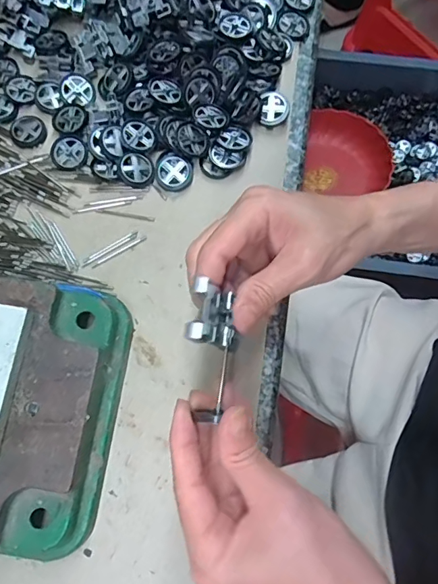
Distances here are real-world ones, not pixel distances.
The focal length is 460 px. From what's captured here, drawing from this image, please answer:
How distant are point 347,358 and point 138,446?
283 mm

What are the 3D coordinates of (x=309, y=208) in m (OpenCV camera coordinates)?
(0.049, -0.045, 0.255)

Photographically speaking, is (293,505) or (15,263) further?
(15,263)

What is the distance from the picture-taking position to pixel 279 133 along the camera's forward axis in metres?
0.367

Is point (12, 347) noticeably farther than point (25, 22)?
No

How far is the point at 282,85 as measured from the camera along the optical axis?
0.373 meters

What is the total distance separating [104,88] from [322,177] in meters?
0.564

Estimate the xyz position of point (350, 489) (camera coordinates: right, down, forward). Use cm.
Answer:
(12.3, 18.5, 42.5)

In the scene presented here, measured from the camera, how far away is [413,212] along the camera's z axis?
27.9 centimetres

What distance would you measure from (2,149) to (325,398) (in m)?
0.405

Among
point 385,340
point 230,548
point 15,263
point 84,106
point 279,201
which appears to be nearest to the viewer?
point 230,548

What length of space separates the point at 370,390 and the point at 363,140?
0.538 m

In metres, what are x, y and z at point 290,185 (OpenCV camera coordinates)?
(0.054, -0.081, 0.355)

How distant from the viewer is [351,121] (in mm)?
853

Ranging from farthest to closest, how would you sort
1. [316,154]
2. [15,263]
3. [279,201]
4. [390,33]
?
[390,33], [316,154], [15,263], [279,201]

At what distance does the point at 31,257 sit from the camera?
334 mm

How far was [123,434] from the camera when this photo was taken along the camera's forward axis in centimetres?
29.6

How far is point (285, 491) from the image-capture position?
21.3 cm

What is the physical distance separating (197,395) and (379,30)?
1163 millimetres

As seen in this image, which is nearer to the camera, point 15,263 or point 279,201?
point 279,201

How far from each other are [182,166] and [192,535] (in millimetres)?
251

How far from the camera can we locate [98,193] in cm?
35.2

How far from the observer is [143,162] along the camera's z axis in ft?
1.153
